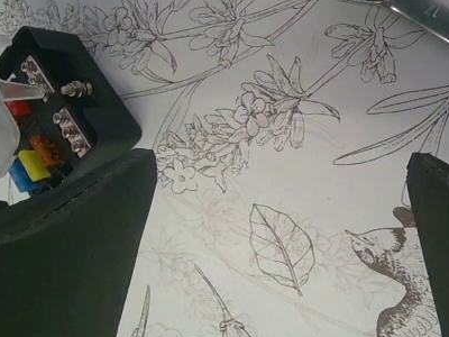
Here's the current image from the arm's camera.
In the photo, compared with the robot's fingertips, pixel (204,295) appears lower.
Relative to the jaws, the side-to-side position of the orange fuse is 0.13 meters left.
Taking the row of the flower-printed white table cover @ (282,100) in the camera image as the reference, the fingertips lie below it.
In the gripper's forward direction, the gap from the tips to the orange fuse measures 0.06 meters.
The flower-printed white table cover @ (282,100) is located 0.08 meters from the end effector's fingertips.
